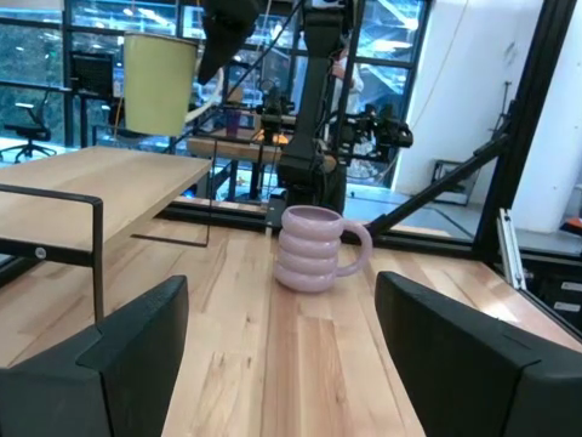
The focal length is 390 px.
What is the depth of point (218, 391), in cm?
35.0
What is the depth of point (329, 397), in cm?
35.7
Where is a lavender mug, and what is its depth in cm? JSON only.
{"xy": [308, 271], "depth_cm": 53.5}
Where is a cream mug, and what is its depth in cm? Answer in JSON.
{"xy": [160, 56], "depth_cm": 47.0}
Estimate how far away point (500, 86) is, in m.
3.93
